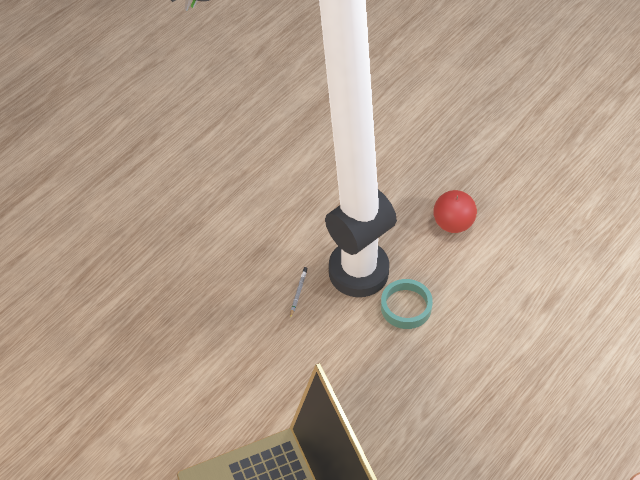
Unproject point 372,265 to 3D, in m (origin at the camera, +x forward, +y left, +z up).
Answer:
(2.027, -0.096, -0.047)

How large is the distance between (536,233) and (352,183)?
48.1 cm

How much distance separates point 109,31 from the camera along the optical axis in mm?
2475

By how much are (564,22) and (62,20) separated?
3.699 ft

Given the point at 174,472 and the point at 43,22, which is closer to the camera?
the point at 174,472

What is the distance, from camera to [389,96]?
7.724ft

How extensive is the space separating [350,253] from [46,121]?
2.541 ft

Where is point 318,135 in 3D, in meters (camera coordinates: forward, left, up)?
(2.291, 0.003, 0.216)

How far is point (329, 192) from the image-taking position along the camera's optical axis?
7.227 ft

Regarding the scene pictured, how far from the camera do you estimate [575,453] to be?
1.87m

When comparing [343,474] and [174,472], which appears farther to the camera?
[174,472]

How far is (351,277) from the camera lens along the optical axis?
6.696 feet

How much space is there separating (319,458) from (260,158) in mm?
704

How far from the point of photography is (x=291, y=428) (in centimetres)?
188.2

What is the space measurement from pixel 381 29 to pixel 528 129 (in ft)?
1.38

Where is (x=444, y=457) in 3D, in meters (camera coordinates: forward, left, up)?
(1.868, -0.210, -0.366)

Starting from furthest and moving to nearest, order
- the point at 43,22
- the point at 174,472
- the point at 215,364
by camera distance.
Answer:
the point at 43,22, the point at 215,364, the point at 174,472

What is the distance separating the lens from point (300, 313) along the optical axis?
2037 millimetres

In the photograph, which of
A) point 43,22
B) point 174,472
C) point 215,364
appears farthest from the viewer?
point 43,22

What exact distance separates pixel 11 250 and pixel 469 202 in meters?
0.88

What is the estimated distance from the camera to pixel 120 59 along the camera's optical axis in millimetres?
2423

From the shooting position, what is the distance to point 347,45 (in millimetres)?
1618

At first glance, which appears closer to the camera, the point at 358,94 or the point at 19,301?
the point at 358,94
